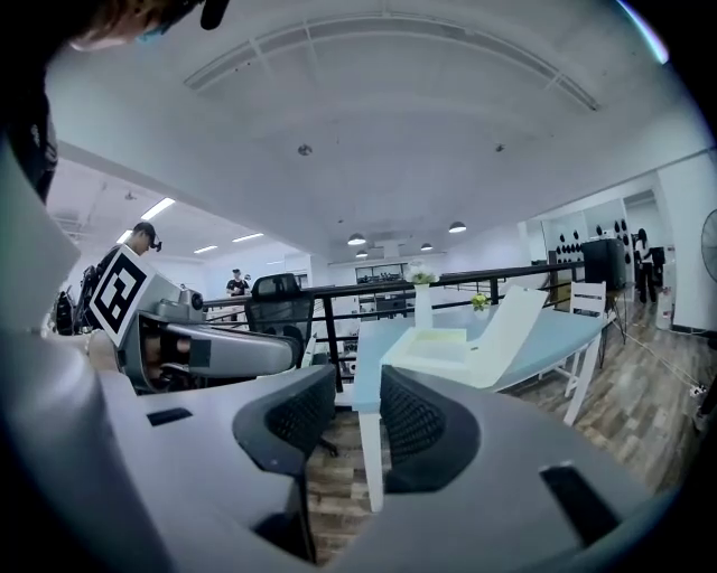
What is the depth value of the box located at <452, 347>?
Depth: 571 millimeters.

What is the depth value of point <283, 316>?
Depth: 1135 millimeters.

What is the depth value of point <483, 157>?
Depth: 2629 millimeters.

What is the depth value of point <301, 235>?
Depth: 4421 millimeters.

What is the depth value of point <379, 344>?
Depth: 731 millimeters.

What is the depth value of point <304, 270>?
Depth: 5749 millimeters.

